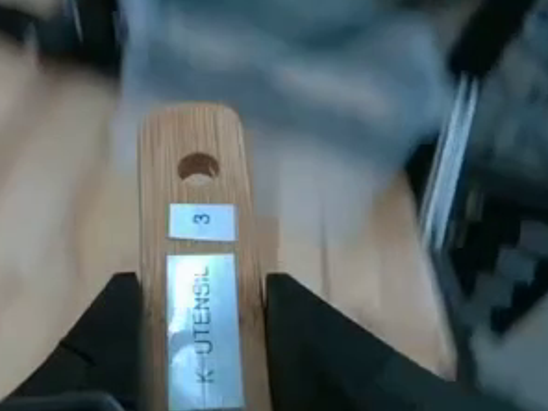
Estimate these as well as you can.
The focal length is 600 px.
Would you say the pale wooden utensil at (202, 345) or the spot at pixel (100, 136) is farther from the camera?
Of the two, the pale wooden utensil at (202, 345) and the spot at pixel (100, 136), the farther is the spot at pixel (100, 136).
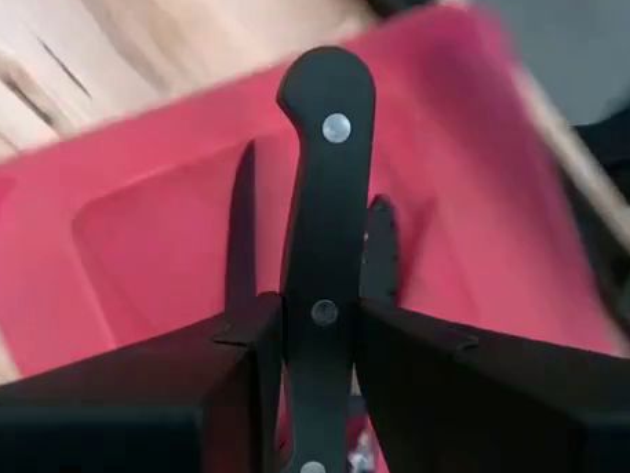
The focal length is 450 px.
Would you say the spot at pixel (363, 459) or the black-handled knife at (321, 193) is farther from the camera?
Of the two, the spot at pixel (363, 459) and the black-handled knife at (321, 193), the farther is the spot at pixel (363, 459).
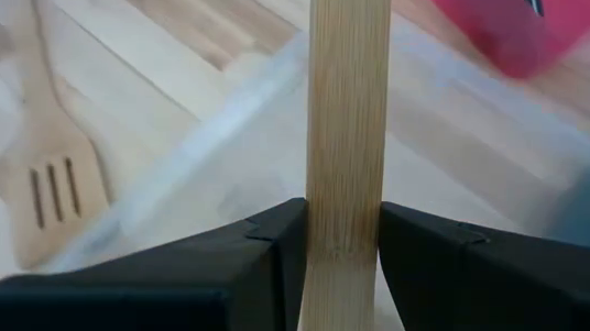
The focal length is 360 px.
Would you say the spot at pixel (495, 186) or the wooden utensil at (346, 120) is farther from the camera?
Of the two, the spot at pixel (495, 186) and the wooden utensil at (346, 120), the farther is the spot at pixel (495, 186).
